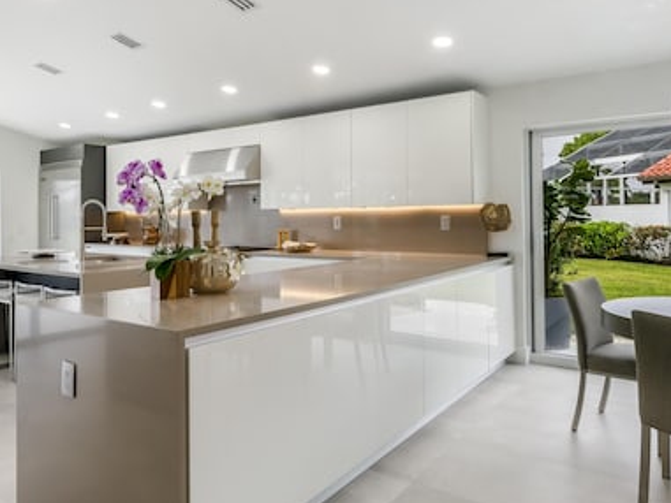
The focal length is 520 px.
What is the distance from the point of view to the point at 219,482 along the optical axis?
5.59 feet

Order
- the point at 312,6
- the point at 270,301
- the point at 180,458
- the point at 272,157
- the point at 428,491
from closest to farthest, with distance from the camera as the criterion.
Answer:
the point at 180,458, the point at 270,301, the point at 428,491, the point at 312,6, the point at 272,157

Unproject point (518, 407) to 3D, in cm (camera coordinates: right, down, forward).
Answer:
(118, 99, 350)

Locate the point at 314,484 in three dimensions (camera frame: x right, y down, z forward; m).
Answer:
(-0.09, 0.91, 2.14)

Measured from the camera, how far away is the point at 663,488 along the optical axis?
2521 mm

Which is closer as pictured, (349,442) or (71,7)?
(349,442)

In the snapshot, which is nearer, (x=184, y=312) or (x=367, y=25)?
(x=184, y=312)

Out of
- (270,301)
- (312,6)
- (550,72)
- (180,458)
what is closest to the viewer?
(180,458)

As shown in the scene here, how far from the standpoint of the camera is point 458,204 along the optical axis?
4382 millimetres

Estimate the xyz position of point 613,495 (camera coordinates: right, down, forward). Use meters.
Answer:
(1.23, 1.07, 2.43)

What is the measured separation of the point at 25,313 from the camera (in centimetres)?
208

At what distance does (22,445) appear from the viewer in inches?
85.5

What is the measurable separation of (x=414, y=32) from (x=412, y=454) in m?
2.65

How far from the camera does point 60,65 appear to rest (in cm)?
484

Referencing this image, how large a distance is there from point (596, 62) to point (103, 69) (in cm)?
422

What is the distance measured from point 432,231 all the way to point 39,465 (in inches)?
137

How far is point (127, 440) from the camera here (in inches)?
67.7

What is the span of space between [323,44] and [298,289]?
219cm

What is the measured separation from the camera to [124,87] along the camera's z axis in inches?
202

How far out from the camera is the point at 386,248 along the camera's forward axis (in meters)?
5.03

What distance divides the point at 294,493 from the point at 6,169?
726 centimetres

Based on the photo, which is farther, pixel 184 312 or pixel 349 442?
pixel 349 442

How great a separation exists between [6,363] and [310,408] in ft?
11.6
